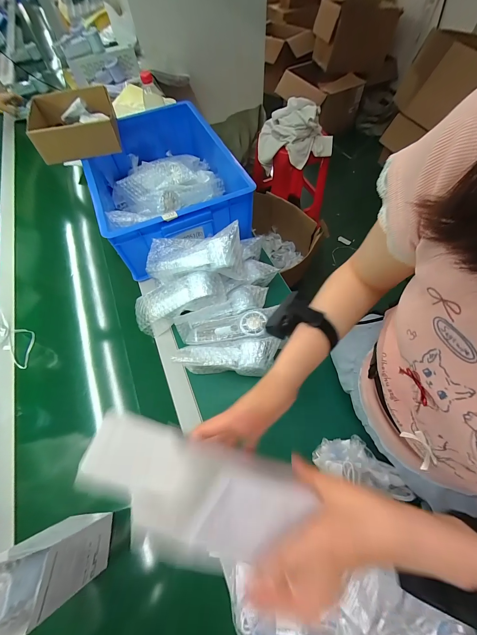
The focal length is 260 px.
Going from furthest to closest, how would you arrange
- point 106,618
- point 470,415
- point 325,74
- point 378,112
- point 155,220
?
1. point 378,112
2. point 325,74
3. point 106,618
4. point 155,220
5. point 470,415

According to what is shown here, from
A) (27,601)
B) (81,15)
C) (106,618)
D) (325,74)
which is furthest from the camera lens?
(325,74)

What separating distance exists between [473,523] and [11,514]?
662 millimetres

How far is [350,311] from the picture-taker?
0.345 m

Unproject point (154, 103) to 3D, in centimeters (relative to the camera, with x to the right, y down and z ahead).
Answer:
(-26.2, -66.6, 79.4)

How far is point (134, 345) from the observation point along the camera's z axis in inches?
31.55

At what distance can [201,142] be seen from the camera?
2.630 ft

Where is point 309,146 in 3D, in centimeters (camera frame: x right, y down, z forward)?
(33.7, -81.2, 120.7)

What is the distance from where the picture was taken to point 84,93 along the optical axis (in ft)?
2.113

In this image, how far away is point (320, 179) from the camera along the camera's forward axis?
4.530 ft

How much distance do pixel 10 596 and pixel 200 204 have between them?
61.8 centimetres

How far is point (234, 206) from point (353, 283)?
0.366 meters

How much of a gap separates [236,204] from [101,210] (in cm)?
29.4

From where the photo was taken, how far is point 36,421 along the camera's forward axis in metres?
0.656

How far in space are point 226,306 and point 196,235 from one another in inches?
8.28

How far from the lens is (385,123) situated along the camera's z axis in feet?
7.025

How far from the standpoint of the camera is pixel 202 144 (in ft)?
2.635

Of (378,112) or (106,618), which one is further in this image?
(378,112)

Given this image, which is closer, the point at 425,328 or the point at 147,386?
the point at 425,328

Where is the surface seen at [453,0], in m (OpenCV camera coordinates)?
(1.235, -1.821, 1.466)

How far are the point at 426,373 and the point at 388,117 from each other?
2.682 metres

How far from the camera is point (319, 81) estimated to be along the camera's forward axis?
68.46 inches

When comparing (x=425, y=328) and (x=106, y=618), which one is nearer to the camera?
(x=425, y=328)
